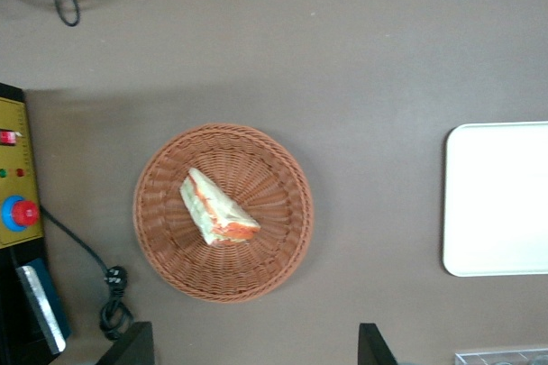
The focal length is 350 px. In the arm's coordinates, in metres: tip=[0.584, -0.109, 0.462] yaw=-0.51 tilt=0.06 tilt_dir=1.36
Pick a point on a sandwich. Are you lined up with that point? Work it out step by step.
Sandwich: pixel (217, 210)
Going straight down, the gripper lands at: (280, 218)
Offset right in the picture: about -0.092 m
Offset up in the picture: about 0.022 m
Picture right, in the arm's axes = (cos(yaw), sin(yaw)) = (cos(-0.51), sin(-0.51)) = (0.873, -0.488)
Picture up, in the arm's axes = (-sin(yaw), cos(yaw)) = (0.488, 0.873)
Move = offset right * picture right + offset up * picture up = -0.092 * (0.873, -0.488) + 0.022 * (0.488, 0.873) = (-0.070, 0.064) m
Target = tip + move = (0.584, -0.109) + (-0.070, 0.064) = (0.514, -0.045) m
Distance to move = sqrt((-0.070)^2 + 0.064^2) = 0.095 m
Lined up (within 0.02 m)? 0.095 >= 0.02, so no
